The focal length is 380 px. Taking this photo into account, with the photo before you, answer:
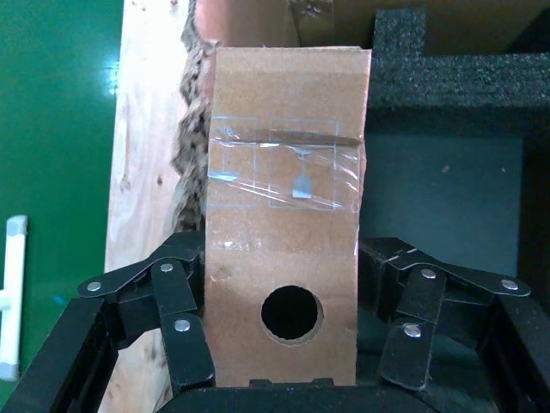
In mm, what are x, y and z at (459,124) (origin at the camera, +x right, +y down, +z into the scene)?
(164, -73, 348)

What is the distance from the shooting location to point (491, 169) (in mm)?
388

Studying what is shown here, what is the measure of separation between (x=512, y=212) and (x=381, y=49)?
0.210m

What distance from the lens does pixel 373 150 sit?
1.328 feet

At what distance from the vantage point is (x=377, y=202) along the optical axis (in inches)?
16.00

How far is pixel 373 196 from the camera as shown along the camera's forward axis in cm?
40.7

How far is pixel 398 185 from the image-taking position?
1.322ft

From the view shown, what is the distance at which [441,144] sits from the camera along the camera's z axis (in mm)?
395

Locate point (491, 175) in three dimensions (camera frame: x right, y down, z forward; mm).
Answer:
(214, -31, 388)

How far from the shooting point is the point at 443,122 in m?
0.347

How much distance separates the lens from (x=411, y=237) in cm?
40.0

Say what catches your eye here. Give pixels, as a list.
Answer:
- box (284, 172)

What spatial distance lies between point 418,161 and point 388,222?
0.070m
